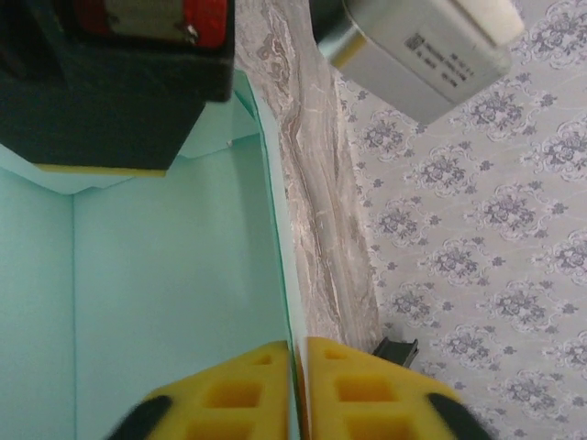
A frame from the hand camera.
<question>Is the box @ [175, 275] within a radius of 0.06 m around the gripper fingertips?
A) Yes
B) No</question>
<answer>B</answer>
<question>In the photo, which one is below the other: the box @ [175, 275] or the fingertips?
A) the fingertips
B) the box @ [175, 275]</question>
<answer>A</answer>
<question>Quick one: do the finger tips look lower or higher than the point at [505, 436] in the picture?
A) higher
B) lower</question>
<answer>A</answer>
